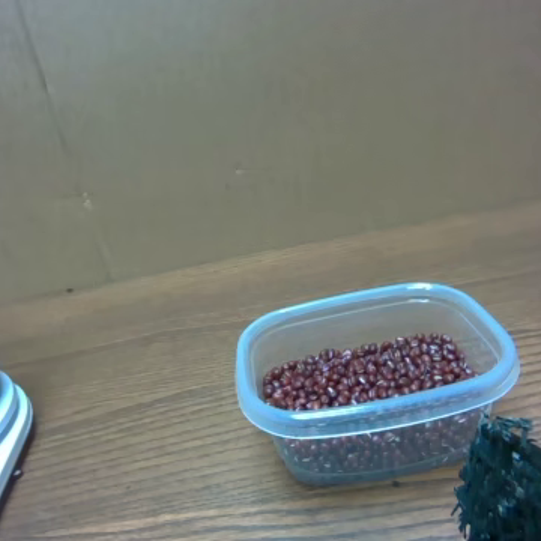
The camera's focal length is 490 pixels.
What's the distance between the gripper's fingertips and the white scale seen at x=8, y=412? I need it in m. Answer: 0.339 metres
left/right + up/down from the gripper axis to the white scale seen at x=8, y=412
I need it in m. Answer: 0.176 metres to the left; 0.186 metres down
